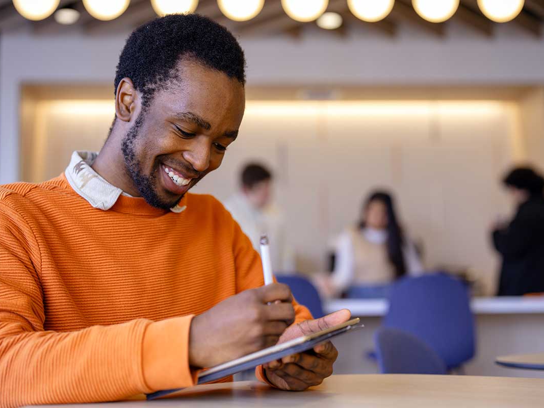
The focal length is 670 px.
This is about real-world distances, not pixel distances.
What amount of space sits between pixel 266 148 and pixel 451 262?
1.92 m

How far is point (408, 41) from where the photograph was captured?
530 centimetres

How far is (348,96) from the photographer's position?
18.7 ft

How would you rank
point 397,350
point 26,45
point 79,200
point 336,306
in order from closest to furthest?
point 79,200 < point 397,350 < point 336,306 < point 26,45

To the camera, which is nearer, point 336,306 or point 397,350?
point 397,350

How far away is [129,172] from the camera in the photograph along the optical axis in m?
1.14

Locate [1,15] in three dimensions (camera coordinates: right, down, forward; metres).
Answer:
(-1.99, -1.39, 4.97)

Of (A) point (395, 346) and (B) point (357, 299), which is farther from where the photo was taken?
(B) point (357, 299)

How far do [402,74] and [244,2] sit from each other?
87.7 inches

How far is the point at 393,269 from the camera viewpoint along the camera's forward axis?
3763 millimetres

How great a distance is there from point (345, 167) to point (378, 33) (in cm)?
121

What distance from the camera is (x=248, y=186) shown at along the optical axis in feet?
12.1

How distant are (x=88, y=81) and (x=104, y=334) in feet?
15.5

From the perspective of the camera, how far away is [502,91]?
18.6 feet

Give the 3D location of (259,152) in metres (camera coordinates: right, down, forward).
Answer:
(-0.11, -0.45, 5.91)

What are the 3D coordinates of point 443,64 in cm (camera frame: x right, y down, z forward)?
(136, -111, 531)

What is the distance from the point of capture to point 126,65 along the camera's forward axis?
1.16 metres

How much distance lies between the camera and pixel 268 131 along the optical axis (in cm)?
593

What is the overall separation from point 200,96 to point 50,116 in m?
5.16

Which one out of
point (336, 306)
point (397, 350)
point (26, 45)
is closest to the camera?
point (397, 350)

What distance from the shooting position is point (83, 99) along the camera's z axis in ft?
18.8

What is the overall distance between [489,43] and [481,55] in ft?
0.38

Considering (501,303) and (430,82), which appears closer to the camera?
(501,303)
